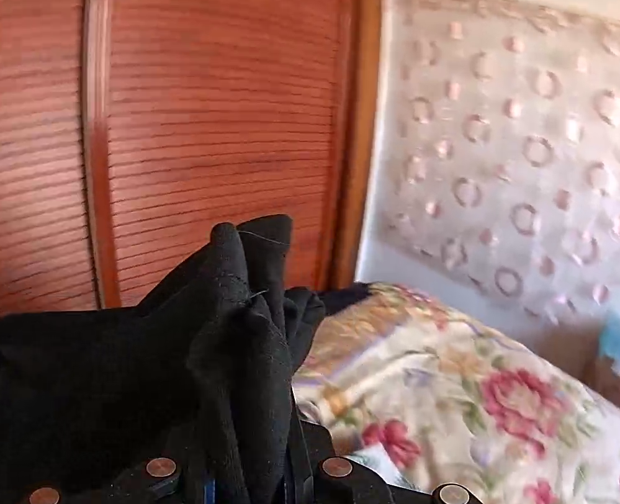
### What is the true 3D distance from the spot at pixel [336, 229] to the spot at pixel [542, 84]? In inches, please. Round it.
45 in

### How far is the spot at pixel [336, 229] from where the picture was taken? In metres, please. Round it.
1.25 m

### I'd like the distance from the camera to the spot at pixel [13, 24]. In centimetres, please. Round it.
45 cm

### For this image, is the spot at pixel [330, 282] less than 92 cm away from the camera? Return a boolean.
false

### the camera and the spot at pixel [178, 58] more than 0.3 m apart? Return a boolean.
true

